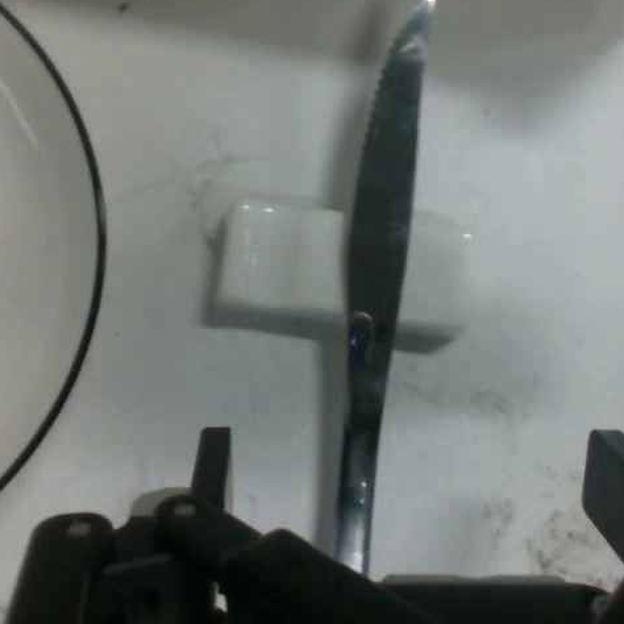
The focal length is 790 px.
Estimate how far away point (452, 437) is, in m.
0.23
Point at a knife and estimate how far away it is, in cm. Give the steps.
Location: (379, 229)
Opposite edges: (348, 277), (402, 283)
Span in pixels = √((402 - 348)² + (283 - 277)²) = 54 px
Actual span ≈ 1.5 cm
Distance from the camera = focal length × actual span / span in pixels = 790 × 1.5 / 54 = 21.9 cm
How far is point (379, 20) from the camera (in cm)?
24.9
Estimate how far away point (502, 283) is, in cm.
23.8
